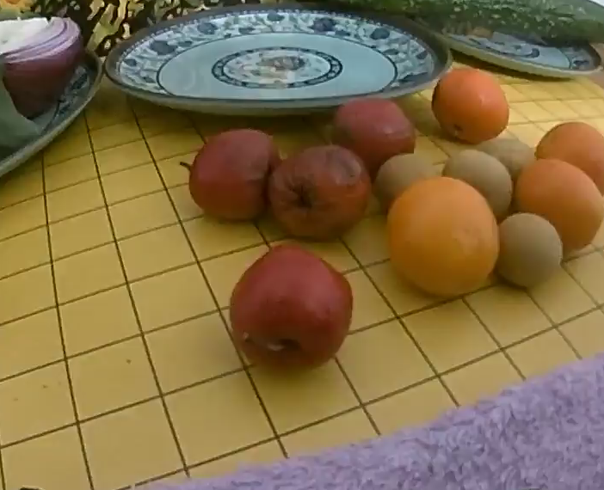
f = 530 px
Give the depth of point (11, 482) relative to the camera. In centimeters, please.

11.3 cm

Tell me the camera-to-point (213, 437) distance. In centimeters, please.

12.7 cm

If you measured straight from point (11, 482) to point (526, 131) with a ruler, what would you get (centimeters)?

26.9 cm

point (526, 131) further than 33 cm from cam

Nope

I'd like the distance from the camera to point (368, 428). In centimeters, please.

13.0 cm

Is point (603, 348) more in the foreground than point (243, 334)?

Nope

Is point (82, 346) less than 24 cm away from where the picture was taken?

Yep

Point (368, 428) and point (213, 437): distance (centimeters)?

4.0 cm

